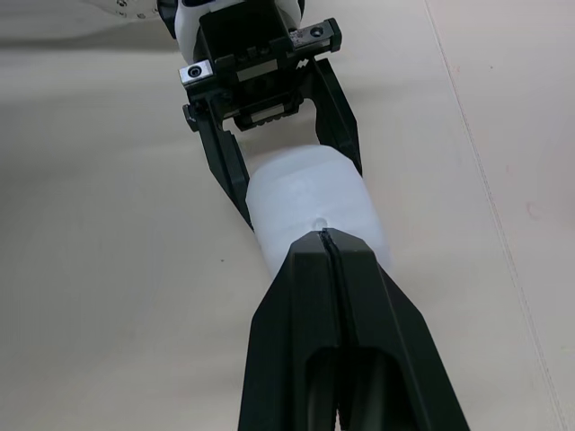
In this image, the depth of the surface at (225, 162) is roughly 16.2 cm.
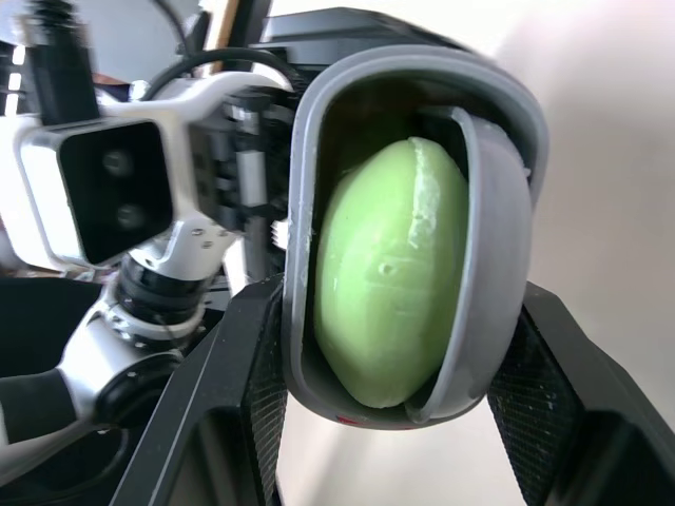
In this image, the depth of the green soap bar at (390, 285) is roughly 5.8 cm.
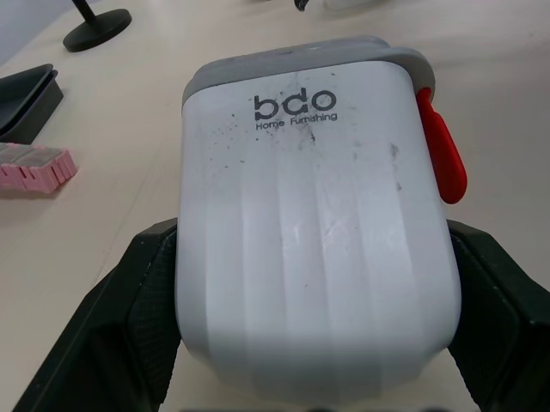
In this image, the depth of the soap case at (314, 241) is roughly 6.7 cm.
